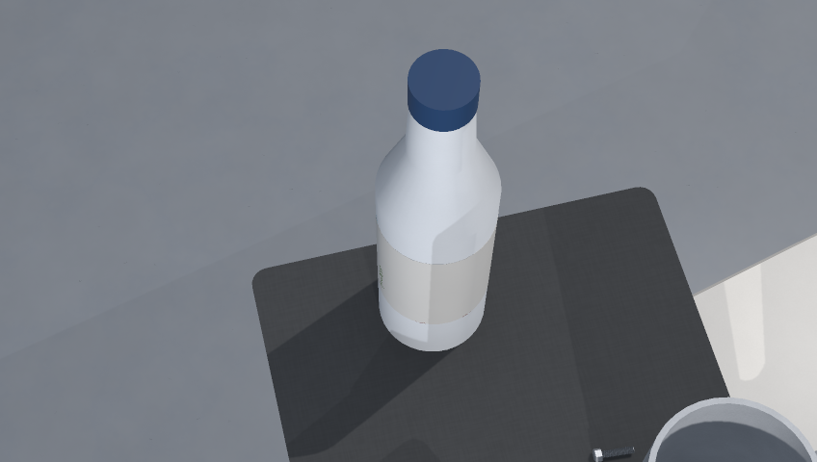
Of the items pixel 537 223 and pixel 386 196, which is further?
pixel 537 223

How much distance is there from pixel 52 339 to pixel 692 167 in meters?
0.72

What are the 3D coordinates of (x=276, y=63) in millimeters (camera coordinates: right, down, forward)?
(-153, -195, 1543)

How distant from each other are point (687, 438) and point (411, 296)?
154 millimetres

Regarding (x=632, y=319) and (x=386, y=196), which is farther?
(x=632, y=319)

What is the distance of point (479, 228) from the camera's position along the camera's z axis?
618mm

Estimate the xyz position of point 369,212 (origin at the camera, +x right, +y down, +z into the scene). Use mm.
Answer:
(-43, -21, 1457)

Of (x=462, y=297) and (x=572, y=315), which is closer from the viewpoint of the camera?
(x=462, y=297)

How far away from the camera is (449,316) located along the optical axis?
69.6 cm

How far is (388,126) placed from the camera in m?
1.51

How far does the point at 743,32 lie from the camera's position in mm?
1566

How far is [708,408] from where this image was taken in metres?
0.62

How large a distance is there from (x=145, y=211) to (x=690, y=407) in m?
0.94

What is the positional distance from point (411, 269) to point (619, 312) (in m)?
0.16

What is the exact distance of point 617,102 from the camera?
152.2cm

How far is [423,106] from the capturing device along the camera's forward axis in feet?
1.77

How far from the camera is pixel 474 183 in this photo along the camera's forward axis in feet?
1.96
